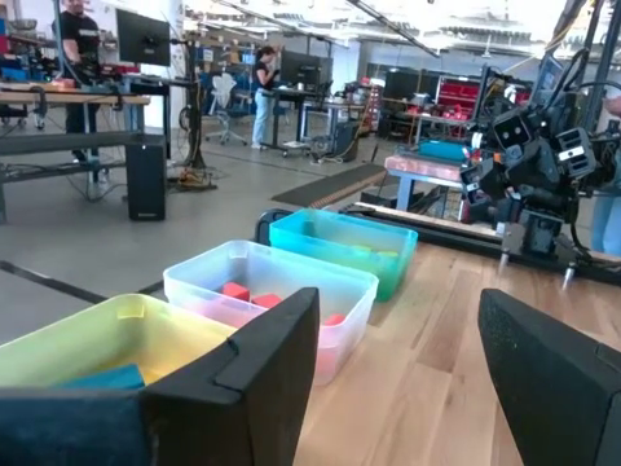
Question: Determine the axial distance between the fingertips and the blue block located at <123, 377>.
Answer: 14.8 cm

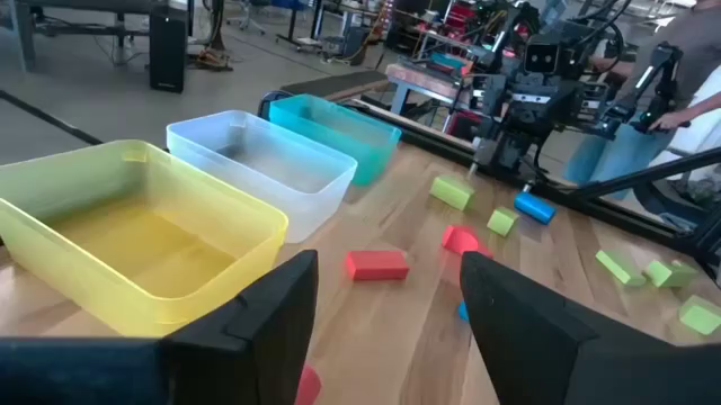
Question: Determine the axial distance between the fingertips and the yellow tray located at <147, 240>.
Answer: 19.2 cm

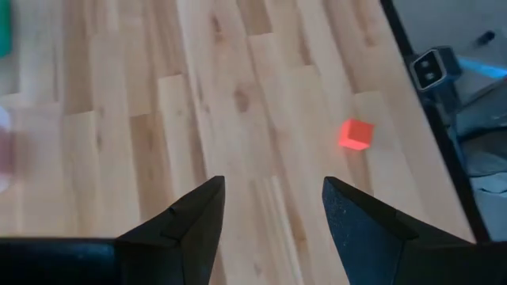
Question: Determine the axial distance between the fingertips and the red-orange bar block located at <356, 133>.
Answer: 20.4 cm

